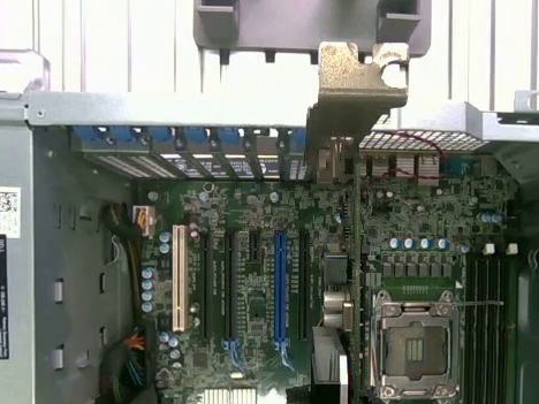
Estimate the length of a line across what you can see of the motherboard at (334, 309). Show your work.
Actual span: about 31.2 cm
Edge pixels: (146, 318), (513, 301)
Span in pixels = sqrt((513 - 146)^2 + (318 - 301)^2) = 367 px
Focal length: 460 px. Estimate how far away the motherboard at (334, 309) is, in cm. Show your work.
Depth = focal length * actual span / span in pixels = 460 * 31.2 / 367 = 39.1 cm
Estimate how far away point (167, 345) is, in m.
0.38
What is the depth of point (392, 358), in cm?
38.7
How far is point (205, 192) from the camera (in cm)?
37.8
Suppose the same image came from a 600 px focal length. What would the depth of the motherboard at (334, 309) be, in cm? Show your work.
Depth = focal length * actual span / span in pixels = 600 * 31.2 / 367 = 51.0 cm
